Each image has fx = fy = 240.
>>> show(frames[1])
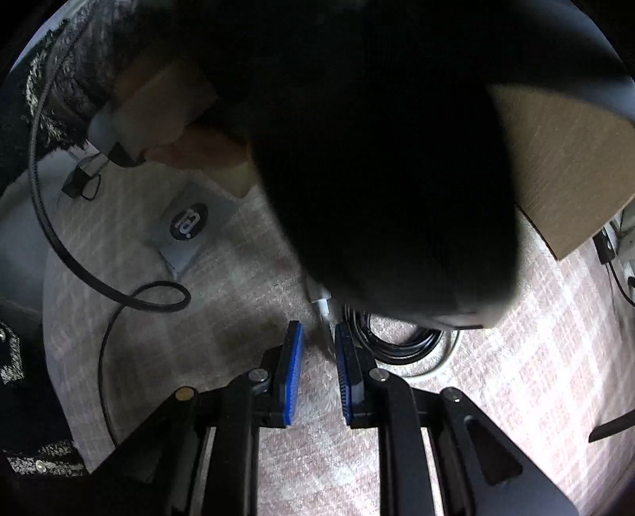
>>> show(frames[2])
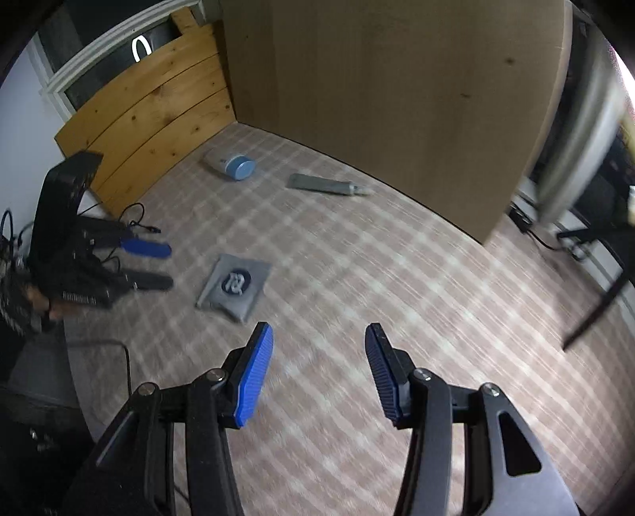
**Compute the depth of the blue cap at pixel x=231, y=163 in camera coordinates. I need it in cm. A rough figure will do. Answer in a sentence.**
Its depth is about 34 cm.

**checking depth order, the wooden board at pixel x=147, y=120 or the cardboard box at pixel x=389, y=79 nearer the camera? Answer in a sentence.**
The nearer one is the cardboard box.

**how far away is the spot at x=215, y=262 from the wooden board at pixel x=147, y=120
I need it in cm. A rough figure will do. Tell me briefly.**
Somewhere around 37 cm.

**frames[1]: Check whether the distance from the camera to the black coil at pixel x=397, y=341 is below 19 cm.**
yes

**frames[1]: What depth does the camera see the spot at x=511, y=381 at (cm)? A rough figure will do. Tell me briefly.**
Looks like 12 cm.

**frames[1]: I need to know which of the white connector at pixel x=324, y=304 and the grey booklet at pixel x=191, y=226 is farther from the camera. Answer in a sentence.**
The grey booklet is deeper.

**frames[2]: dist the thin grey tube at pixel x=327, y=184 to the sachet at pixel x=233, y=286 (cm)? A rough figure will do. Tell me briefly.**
Looks like 18 cm.

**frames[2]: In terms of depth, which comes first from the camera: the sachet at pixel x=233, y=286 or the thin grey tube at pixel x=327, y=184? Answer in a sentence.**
The sachet sits closer.

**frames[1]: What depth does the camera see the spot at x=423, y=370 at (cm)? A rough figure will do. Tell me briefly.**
Looks like 14 cm.

